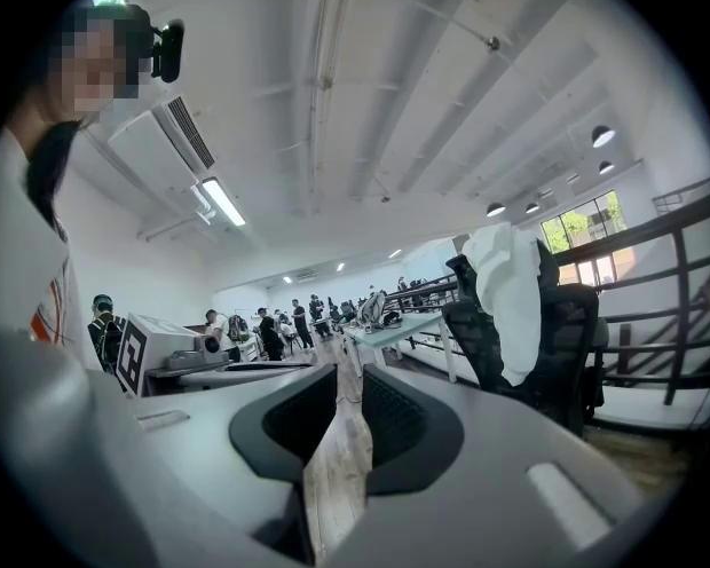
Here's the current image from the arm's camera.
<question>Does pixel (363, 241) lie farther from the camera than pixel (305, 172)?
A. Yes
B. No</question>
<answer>A. Yes</answer>
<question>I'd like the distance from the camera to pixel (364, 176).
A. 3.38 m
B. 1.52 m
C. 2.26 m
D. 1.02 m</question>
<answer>A. 3.38 m</answer>
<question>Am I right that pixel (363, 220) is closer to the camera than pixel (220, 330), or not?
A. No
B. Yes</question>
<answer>A. No</answer>
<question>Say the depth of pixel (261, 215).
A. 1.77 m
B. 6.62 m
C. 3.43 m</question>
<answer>C. 3.43 m</answer>
